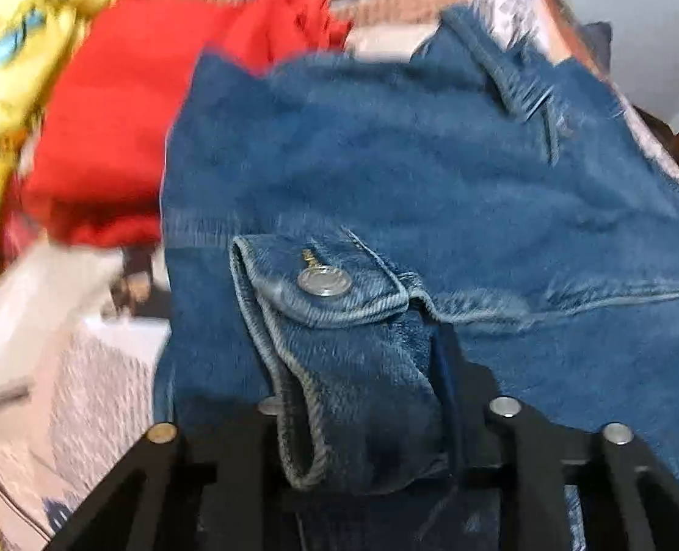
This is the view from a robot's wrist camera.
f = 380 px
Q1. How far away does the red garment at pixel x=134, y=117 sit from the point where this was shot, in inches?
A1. 7.3 inches.

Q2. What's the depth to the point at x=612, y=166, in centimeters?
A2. 21.4 centimeters.

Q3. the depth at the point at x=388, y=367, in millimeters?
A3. 103 millimeters.

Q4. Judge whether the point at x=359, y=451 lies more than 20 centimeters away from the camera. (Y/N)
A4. N.

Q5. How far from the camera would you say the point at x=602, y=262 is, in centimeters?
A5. 16.1 centimeters.

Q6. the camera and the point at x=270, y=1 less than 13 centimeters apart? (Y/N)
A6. N.

